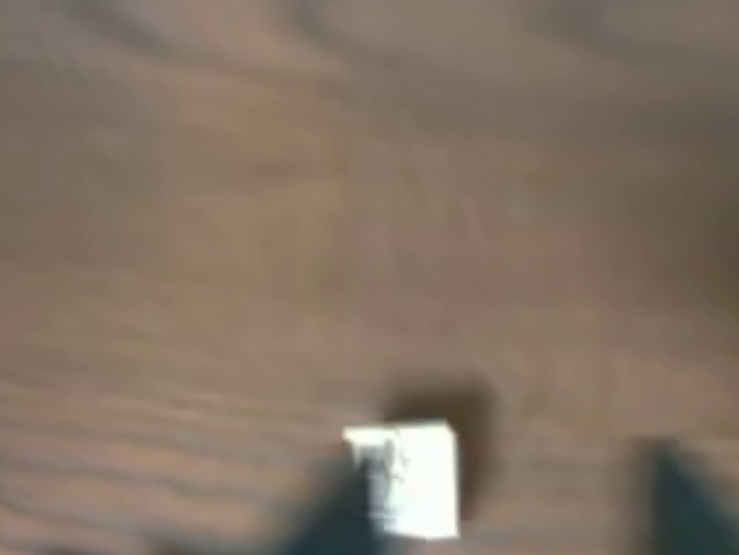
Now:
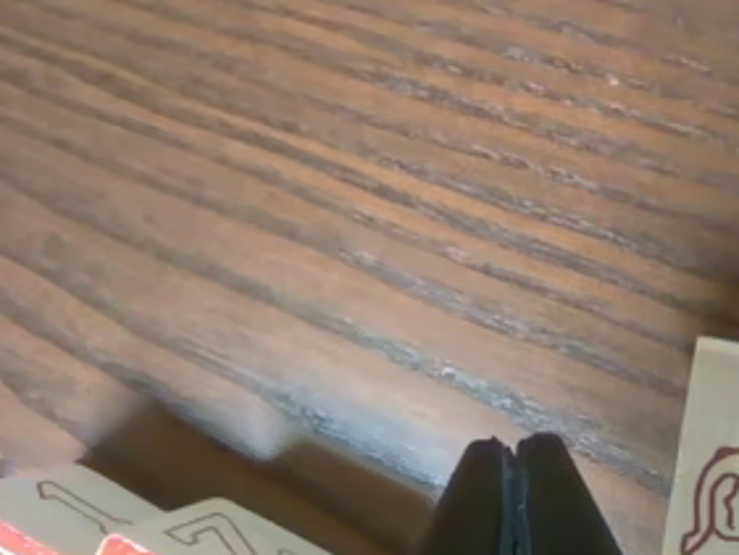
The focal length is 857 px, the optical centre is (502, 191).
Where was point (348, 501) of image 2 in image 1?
out of view
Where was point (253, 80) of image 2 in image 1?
[106, 359]
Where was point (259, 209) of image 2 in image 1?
[119, 431]
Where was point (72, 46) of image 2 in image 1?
out of view
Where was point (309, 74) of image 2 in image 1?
[139, 350]
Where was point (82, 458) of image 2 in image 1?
out of view
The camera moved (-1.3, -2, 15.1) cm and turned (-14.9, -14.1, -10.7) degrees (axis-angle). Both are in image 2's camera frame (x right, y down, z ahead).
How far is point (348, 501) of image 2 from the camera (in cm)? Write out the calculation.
Match in image 1: out of view, so can't triangulate
Depth by eye ≈ 14.7 cm
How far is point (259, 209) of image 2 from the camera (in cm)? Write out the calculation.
Match in image 1: (119, 431)
Lens distortion: small
Corrected for the turn = (119, 431) rotated by (14.9, 14.1, 10.7) degrees = (344, 145)
Shift in x = 344 - 259 = 85 px
Pixels from centre = 344 - 502 = -158 px
Depth = (focal length × move right - pixels from centre × move ahead) / shift = (857 × (-1.3) - (-158) × 15.1) / 85 = (-1114.1 - (-2385.8)) / 85 = 1271.7 / 85 = 15.0 cm
